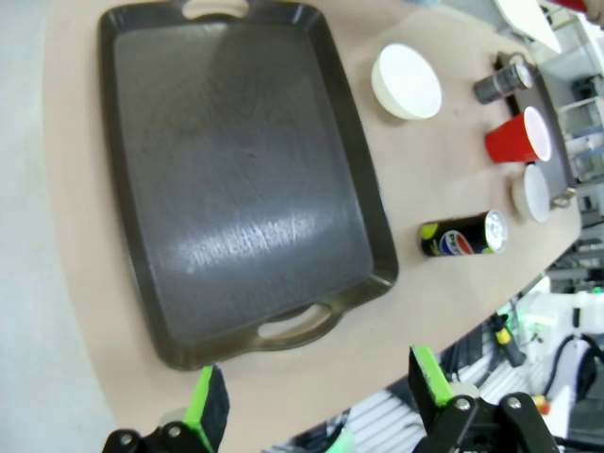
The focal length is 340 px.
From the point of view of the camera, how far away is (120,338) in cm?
29.4

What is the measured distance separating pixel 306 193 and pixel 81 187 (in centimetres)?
24.5

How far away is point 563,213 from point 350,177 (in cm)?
72.1

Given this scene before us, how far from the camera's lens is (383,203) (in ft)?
1.328

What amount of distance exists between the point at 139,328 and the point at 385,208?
0.331 meters

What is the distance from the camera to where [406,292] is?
1.460ft

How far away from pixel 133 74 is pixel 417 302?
45.9cm

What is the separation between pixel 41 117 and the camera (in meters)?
0.266

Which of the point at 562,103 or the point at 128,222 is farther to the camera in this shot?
the point at 562,103

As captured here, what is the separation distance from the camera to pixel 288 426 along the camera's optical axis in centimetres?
36.0

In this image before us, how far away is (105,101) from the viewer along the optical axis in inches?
11.50

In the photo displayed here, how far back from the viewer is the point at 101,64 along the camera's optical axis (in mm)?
288

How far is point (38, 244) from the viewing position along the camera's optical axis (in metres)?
0.266

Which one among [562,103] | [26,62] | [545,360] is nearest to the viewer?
[26,62]

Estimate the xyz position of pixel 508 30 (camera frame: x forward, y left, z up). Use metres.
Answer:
(0.949, -0.806, 0.767)

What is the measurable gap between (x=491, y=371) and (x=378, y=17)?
2.770 feet

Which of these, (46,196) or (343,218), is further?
(343,218)

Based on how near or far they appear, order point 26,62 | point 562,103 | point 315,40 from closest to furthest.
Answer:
point 26,62 < point 315,40 < point 562,103

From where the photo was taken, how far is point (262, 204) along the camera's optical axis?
37.0cm

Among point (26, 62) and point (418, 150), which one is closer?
point (26, 62)

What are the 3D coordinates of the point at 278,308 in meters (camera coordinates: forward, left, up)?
(0.368, 0.017, -0.081)

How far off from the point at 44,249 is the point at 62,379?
0.131 meters

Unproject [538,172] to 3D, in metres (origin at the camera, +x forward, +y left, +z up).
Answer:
(0.582, -0.510, 0.129)
